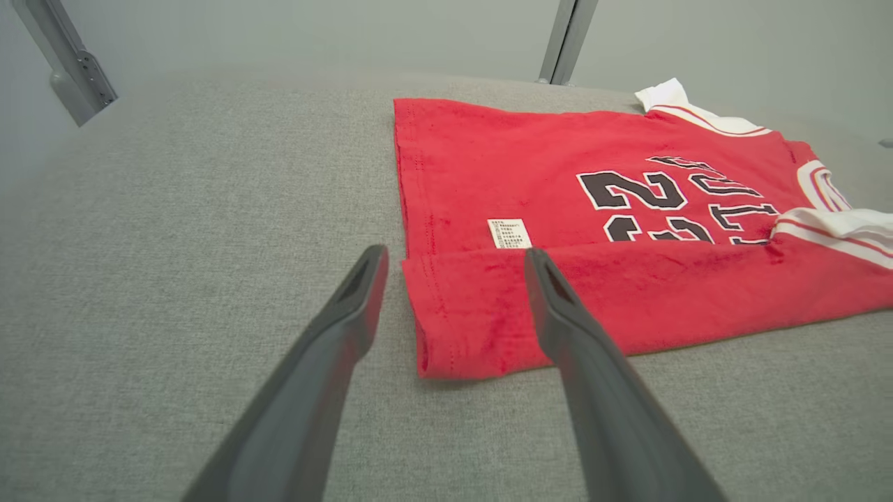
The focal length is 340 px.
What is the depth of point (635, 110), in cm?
39.8
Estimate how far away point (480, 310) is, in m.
0.18
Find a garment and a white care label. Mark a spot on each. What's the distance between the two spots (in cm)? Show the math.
Garment: pixel (705, 238), depth ~ 24.4 cm
White care label: pixel (506, 229), depth ~ 23.2 cm
Offset across the image ~ 14.8 cm
Depth offset = 24.4 - 23.2 = 1.2 cm
Distance = sqrt(offset across the image**2 + depth offset**2) = sqrt(14.8**2 + 1.2**2) = 14.8 cm
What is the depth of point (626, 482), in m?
0.05
